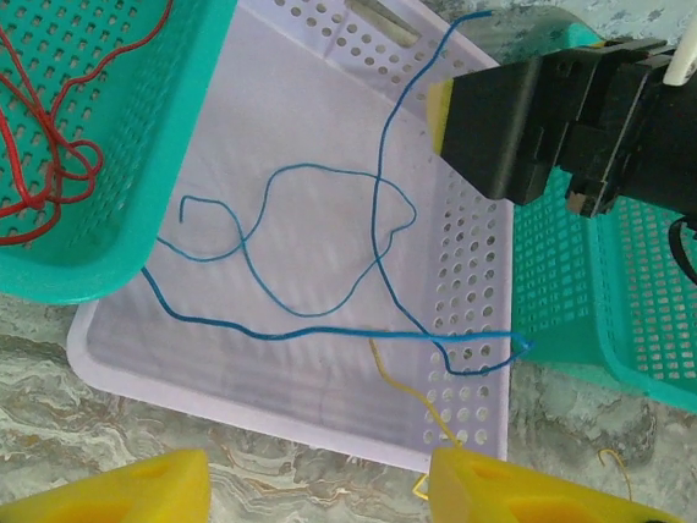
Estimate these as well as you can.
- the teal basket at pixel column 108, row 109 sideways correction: 13.2 cm to the left
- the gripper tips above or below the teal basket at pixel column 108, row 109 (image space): Below
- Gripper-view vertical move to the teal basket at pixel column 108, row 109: Up
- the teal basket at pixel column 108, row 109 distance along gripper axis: 25.0 cm
